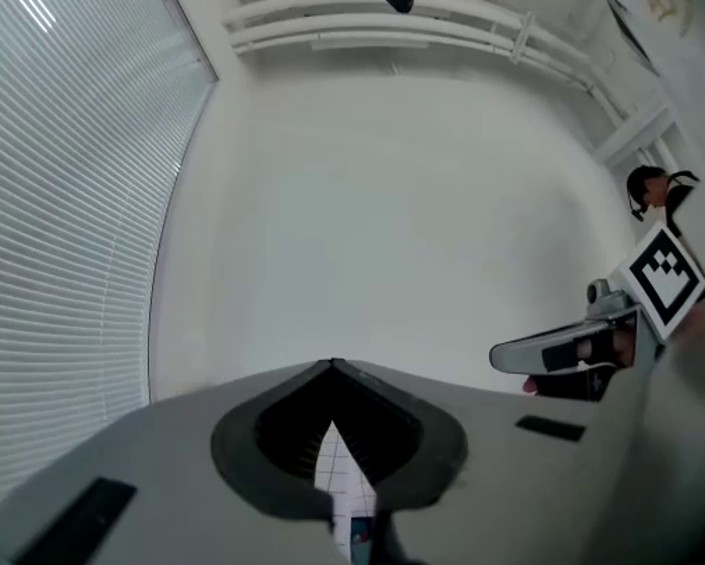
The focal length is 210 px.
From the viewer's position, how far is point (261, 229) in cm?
86.8

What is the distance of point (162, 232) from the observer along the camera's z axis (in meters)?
0.561

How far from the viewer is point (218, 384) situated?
0.745 metres

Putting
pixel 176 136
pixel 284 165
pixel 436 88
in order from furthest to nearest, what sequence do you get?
pixel 436 88
pixel 284 165
pixel 176 136

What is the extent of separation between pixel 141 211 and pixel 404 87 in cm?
161.7

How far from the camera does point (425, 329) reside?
79.5 centimetres

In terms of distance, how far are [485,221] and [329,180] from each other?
0.749m

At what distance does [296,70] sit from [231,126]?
2.596 ft

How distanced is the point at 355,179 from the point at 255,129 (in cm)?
74.8

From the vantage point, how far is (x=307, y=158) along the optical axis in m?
0.939

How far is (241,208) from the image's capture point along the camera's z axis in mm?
890

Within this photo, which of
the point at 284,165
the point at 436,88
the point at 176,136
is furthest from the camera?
the point at 436,88

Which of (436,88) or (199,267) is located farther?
(436,88)

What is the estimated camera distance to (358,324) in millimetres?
798

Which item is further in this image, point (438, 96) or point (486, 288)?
point (438, 96)

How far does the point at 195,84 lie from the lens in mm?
572

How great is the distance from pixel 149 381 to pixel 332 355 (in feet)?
2.112

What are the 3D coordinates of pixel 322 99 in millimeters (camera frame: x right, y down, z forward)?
(-158, -1143, 1029)

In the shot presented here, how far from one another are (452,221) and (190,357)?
123.6 centimetres

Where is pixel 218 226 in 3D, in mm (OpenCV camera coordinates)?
(-652, -265, 873)

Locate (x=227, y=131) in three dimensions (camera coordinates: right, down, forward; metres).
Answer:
(-0.694, -0.855, 0.887)

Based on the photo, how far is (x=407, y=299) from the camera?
816 mm

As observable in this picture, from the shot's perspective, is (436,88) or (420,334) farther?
(436,88)
